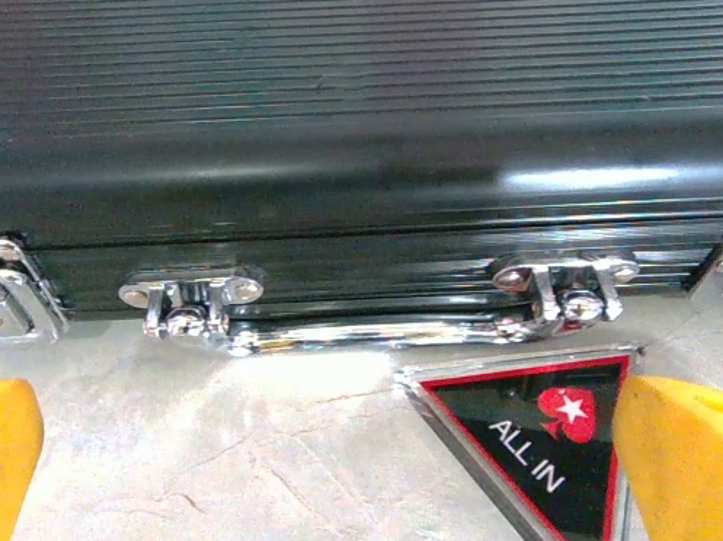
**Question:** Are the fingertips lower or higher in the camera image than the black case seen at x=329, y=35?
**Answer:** lower

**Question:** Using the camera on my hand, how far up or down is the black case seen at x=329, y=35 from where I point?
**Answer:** up 43mm

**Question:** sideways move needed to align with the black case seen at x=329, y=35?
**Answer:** right 2mm

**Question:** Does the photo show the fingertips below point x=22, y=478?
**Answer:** no

